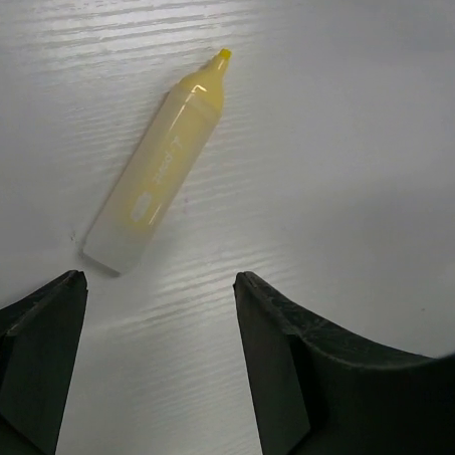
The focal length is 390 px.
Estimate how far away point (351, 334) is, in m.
0.09
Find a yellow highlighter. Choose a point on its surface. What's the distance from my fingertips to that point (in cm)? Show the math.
Where the fingertips would meet: at (159, 278), depth ≈ 14.9 cm
Yellow highlighter: at (186, 120), depth ≈ 16.2 cm
Ahead = object depth - fingertip depth = 16.2 - 14.9 = 1.3 cm
Right of the fingertips ≈ 1.1 cm
Down from the fingertips ≈ -6.4 cm
Total distance = √(ahead² + right² + down²) = √(1.3² + 1.1² + (-6.4)²) = 6.6 cm
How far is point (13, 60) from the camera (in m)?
0.14
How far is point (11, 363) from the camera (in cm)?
8.3
